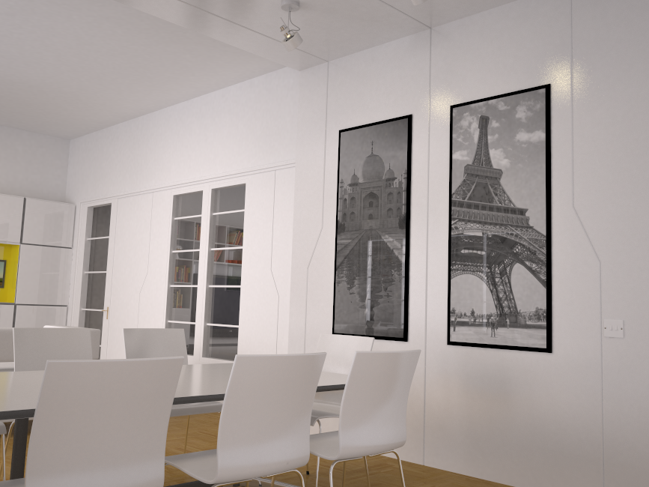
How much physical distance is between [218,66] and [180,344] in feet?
10.6

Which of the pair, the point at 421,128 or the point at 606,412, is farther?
the point at 421,128

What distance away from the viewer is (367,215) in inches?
215

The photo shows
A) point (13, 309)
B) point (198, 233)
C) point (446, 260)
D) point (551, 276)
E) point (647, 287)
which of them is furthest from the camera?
point (13, 309)

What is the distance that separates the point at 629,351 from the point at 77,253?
763cm

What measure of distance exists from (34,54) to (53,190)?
12.0ft

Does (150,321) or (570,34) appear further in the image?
(150,321)

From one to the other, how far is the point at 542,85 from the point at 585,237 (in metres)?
1.09

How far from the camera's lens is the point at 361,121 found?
563 cm

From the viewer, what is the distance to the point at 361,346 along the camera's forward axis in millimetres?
4291

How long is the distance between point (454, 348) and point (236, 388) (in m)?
2.66

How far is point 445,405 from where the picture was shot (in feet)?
15.8

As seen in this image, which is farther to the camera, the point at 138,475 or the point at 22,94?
the point at 22,94

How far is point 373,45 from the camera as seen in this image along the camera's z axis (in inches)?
220

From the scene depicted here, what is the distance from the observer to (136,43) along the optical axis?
6152 millimetres

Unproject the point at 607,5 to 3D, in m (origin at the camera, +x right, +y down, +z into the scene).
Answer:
(1.81, -1.52, 4.24)

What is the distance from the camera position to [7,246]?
362 inches

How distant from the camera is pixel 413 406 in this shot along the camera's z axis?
16.4ft

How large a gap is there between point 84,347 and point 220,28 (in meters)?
2.75

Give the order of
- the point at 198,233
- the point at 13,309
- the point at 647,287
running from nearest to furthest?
1. the point at 647,287
2. the point at 198,233
3. the point at 13,309

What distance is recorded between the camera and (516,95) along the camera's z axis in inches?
182

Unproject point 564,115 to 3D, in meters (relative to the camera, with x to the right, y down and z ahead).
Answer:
(1.57, -0.84, 4.38)

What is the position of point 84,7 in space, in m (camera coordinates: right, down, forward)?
(-1.99, -1.95, 5.40)
